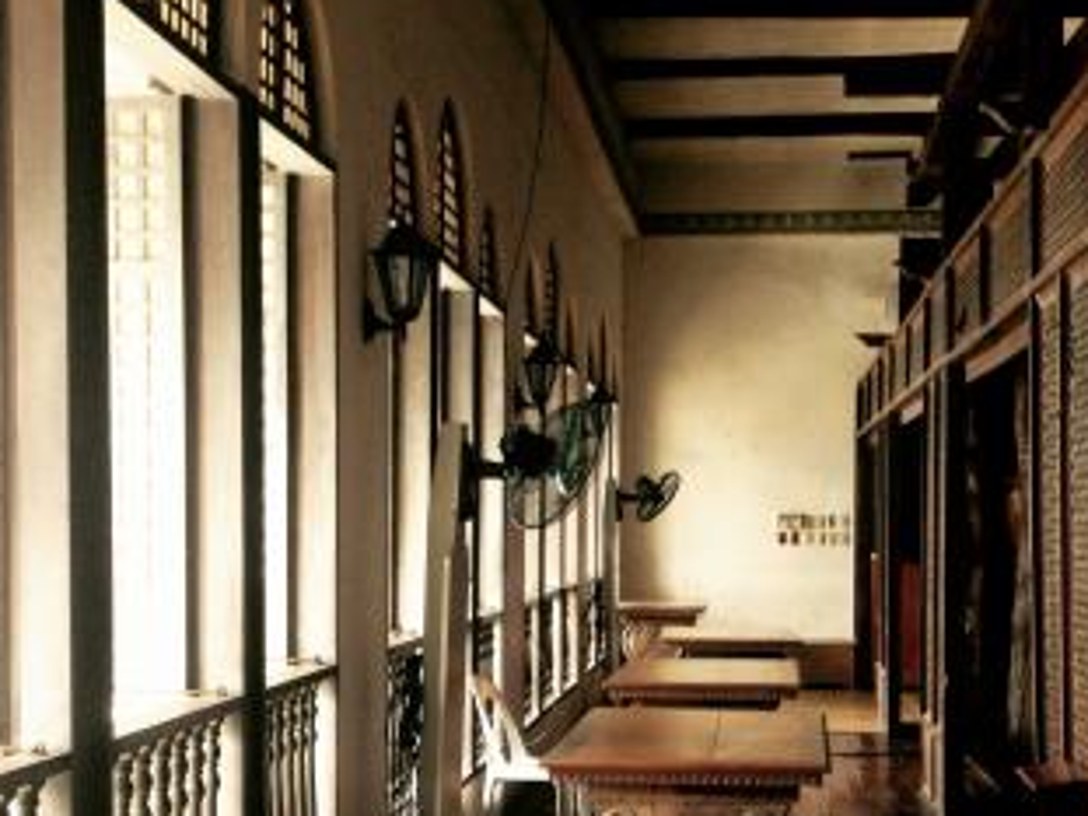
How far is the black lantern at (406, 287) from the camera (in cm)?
591.0
